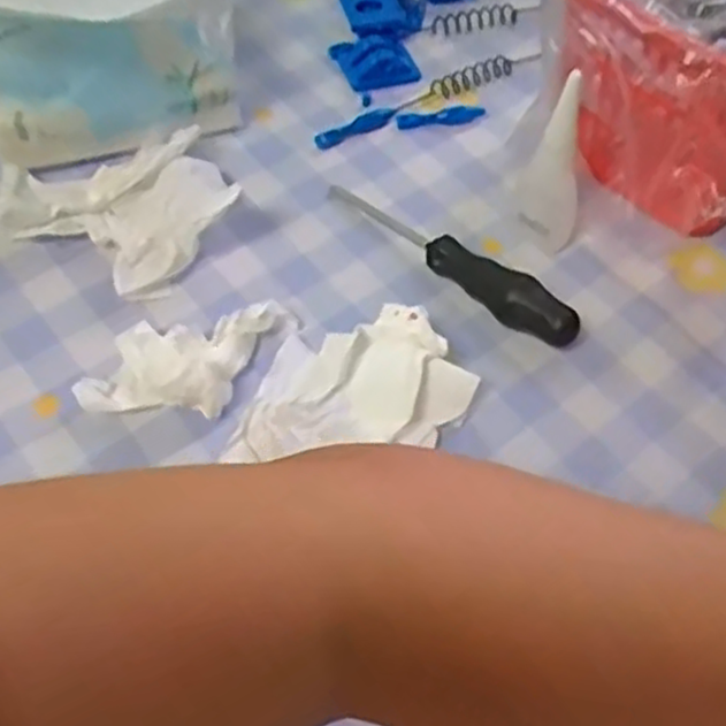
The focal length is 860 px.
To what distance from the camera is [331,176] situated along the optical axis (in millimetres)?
479

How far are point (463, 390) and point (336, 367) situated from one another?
0.188 feet

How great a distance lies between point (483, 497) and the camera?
0.675 feet

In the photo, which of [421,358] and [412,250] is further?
[412,250]

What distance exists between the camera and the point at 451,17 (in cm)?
56.6

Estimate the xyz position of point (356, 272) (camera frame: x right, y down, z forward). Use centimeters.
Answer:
(-0.3, -4.6, 44.2)

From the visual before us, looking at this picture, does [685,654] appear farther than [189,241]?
No

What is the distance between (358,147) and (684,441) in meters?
0.245

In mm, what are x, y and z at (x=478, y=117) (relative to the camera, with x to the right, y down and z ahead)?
(69, -144, 513)

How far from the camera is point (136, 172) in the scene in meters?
0.459

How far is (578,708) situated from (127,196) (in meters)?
0.355

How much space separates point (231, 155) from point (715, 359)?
28.0cm

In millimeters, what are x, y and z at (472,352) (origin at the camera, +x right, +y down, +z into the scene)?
(53, -5, 411)

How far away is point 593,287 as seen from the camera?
0.434m

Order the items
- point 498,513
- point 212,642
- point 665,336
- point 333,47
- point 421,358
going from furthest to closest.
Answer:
point 333,47
point 665,336
point 421,358
point 498,513
point 212,642

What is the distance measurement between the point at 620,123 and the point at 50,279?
0.973 ft

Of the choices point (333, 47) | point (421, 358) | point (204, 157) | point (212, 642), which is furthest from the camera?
point (333, 47)

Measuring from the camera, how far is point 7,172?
1.500 feet

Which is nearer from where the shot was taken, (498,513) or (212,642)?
(212,642)

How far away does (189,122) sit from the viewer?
1.590ft

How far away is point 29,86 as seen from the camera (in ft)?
1.513

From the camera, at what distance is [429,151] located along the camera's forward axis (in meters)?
0.498
